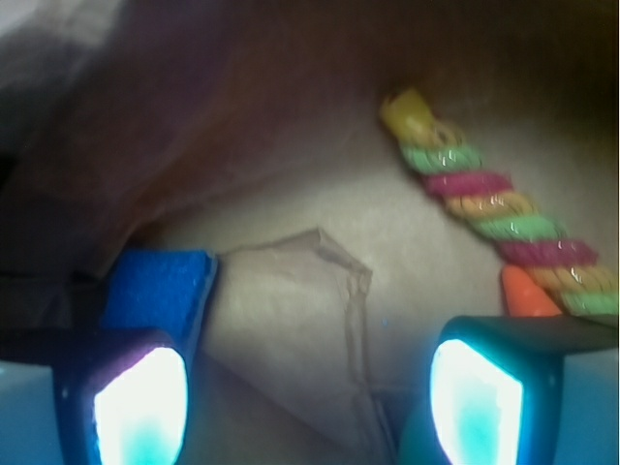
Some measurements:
### Calculate the distance from the point at <535, 263> to the point at <167, 295>. In centimeters, please.
11.5 cm

### What is the depth value of the blue sponge at <160, 286>, in centimeters?
10.3 cm

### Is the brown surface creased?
Yes, it has visible creases.

### Distance of the point at <109, 274> relative to the point at <229, 326>, in centimeters?
4.6 cm

### In three-dimensional space, how far apart are the point at <614, 235> and the blue sponge at <160, 286>, in centimeters?
14.9 cm

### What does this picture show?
A close view from a gripper with two brightly glowing fingertips over a creased brown paper-like surface, with a twisted multicoloured object, a blue block-like object and part of something orange on it.

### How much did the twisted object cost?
I can't tell its price from the photo.

